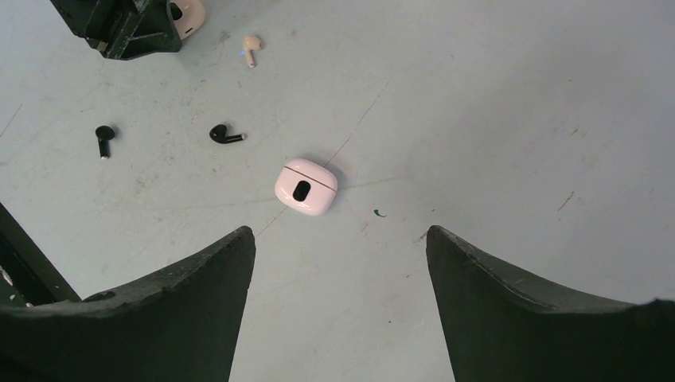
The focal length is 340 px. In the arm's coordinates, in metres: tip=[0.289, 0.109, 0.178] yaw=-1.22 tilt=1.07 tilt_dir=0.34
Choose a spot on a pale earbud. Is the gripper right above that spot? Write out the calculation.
Pale earbud: pixel (251, 41)
Going straight down, the gripper lands at: (339, 244)
Error right in the image ≈ -0.086 m
Error up in the image ≈ 0.200 m
Image right, in the arm's axes = (cos(yaw), sin(yaw)) = (cos(-1.22), sin(-1.22)) = (0.344, -0.939)
Image up, in the arm's axes = (-sin(yaw), cos(yaw)) = (0.939, 0.344)
Move = error right × image right + error up × image up = -0.086 × (0.344, -0.939) + 0.200 × (0.939, 0.344) = (0.158, 0.150) m
Target = tip + move = (0.289, 0.109) + (0.158, 0.150) = (0.447, 0.259) m
Length of the move = √(0.158² + 0.150²) = 0.218 m
Lined up (within 0.02 m)? 0.218 ≥ 0.02, so no
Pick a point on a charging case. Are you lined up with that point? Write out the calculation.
Charging case: pixel (306, 189)
Going straight down, the gripper lands at: (339, 244)
Error right in the image ≈ -0.029 m
Error up in the image ≈ 0.048 m
Image right, in the arm's axes = (cos(yaw), sin(yaw)) = (cos(-1.22), sin(-1.22)) = (0.344, -0.939)
Image up, in the arm's axes = (-sin(yaw), cos(yaw)) = (0.939, 0.344)
Move = error right × image right + error up × image up = -0.029 × (0.344, -0.939) + 0.048 × (0.939, 0.344) = (0.035, 0.044) m
Target = tip + move = (0.289, 0.109) + (0.035, 0.044) = (0.324, 0.153) m
Length of the move = √(0.035² + 0.044²) = 0.056 m
Lined up (within 0.02 m)? 0.056 ≥ 0.02, so no
